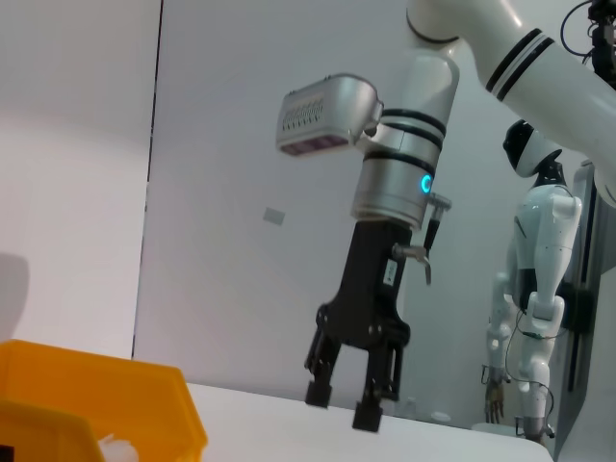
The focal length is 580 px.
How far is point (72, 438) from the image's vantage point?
1.327 ft

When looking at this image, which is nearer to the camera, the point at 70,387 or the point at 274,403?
the point at 70,387

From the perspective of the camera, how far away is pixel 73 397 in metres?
0.542

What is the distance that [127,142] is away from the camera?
81.0 cm

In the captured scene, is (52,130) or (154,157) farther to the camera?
(154,157)

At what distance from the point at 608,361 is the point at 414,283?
2.813 ft

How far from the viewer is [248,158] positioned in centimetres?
85.4

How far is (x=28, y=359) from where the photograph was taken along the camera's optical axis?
1.817ft

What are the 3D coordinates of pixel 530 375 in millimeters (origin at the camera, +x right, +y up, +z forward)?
(655, -408, 1694)

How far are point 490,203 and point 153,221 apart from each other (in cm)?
188.0

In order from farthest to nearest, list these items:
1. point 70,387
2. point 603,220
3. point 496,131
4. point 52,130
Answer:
1. point 496,131
2. point 603,220
3. point 52,130
4. point 70,387

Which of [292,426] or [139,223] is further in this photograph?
[139,223]

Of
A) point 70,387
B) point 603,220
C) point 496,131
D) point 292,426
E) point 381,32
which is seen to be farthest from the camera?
point 496,131

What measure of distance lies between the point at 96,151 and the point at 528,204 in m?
1.519

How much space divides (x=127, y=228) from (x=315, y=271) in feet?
0.896

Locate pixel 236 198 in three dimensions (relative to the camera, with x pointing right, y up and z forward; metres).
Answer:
(-0.096, 0.051, 0.857)

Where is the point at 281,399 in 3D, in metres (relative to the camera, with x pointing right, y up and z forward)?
(-0.028, -0.235, 0.828)

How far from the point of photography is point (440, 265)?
2511mm

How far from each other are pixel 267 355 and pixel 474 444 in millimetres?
302

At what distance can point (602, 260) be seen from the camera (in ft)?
6.038

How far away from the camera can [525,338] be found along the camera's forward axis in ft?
5.647

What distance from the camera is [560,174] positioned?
1.920m

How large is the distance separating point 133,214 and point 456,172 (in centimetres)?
186.8
